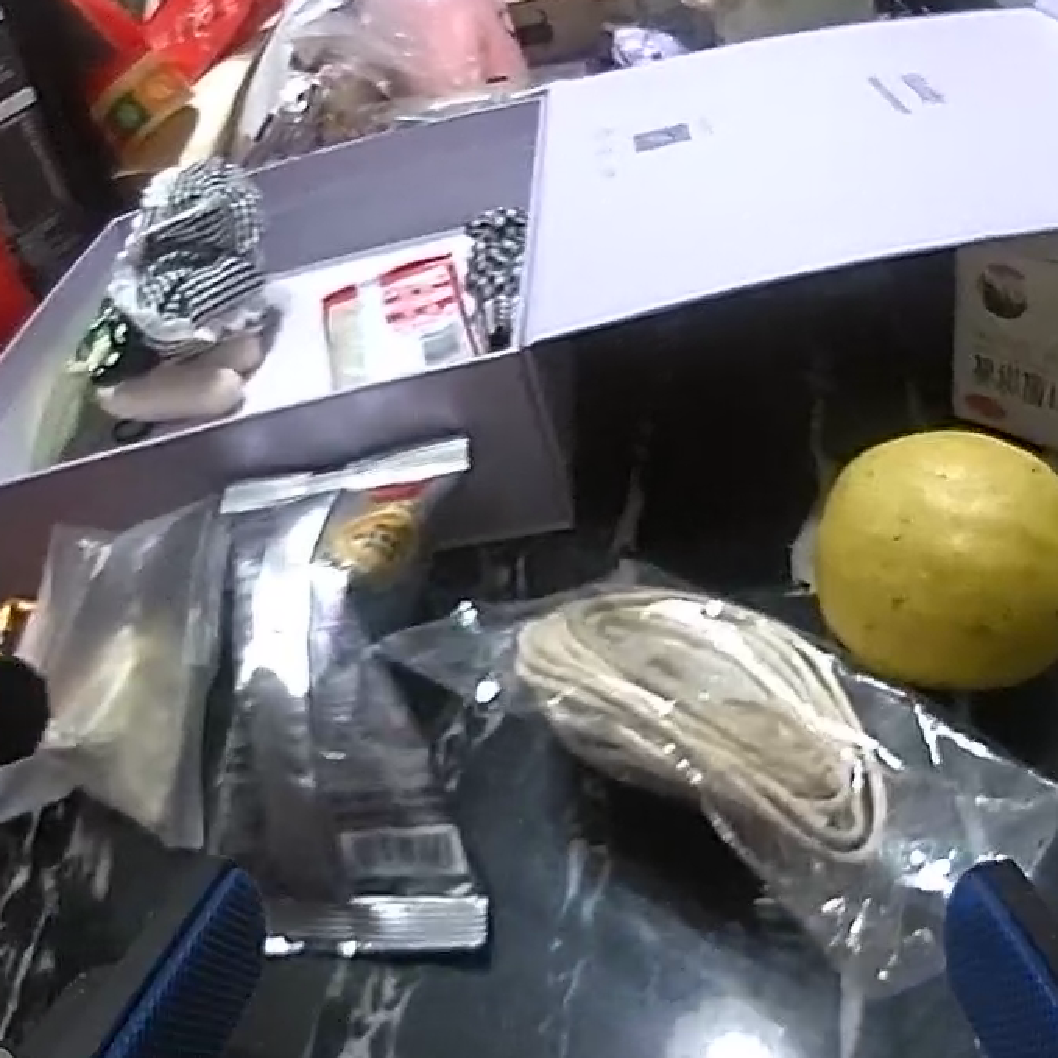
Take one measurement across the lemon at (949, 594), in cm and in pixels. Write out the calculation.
Actual span ≈ 5.2 cm
Opposite edges: (949, 430), (949, 689)
Span in the image = 689 − 430 = 259 px
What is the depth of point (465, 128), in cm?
38.3
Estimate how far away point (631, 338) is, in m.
0.328
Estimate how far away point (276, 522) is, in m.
0.221
